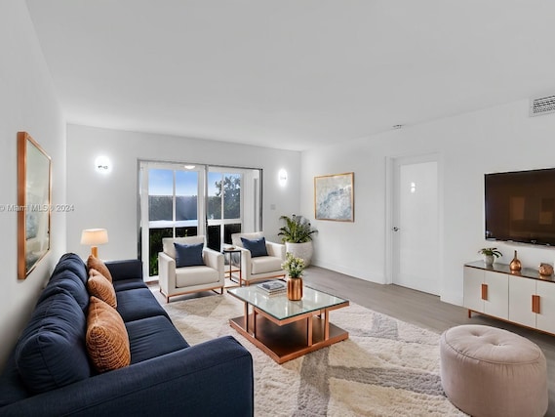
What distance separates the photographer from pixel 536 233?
3266 millimetres

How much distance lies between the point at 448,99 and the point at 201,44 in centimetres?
268

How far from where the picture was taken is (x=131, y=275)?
11.4 feet

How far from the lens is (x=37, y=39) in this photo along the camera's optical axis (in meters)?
2.03

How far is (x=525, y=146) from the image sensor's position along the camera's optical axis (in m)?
3.41

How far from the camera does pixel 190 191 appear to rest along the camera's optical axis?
17.2ft

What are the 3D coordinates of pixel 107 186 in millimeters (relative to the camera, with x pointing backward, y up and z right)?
(-4432, 335, -2545)

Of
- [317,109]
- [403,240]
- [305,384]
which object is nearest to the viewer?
[305,384]

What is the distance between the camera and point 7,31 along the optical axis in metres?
1.40

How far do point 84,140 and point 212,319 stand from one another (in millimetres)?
3150

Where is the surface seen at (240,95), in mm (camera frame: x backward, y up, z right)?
(-3172, 1189, -395)

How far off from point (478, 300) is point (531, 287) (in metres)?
0.52

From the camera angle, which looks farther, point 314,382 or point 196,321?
point 196,321

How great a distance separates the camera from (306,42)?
2.16 metres

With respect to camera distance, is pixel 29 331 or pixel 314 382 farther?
pixel 314 382

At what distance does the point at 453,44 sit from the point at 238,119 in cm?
257

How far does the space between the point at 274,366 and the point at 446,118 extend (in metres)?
3.71

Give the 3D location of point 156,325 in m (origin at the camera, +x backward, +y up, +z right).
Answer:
(-2.23, -0.87, -0.91)

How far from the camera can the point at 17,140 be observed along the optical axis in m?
1.57

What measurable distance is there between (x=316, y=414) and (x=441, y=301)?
293cm

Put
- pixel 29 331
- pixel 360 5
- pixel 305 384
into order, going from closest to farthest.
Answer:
pixel 29 331 < pixel 360 5 < pixel 305 384

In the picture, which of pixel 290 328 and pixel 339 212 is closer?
pixel 290 328

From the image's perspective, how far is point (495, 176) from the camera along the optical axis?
360 centimetres
